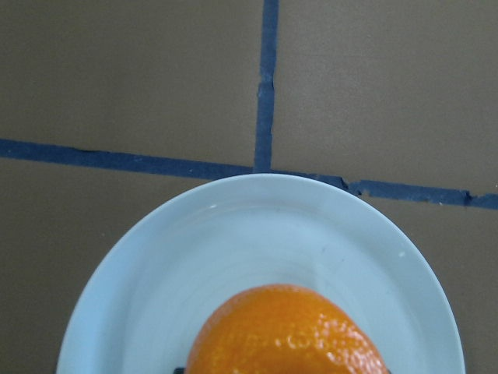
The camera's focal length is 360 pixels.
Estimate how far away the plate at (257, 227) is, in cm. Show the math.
Actual span ≈ 16.7 cm
Edges: (93, 273), (433, 273)
Apparent span = 433 - 93 = 340 px
Depth = focal length × actual span / apparent span = 360 × 16.7 / 340 = 17.7 cm
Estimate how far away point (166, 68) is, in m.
0.211
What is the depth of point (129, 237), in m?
0.170
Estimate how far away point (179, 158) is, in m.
0.200
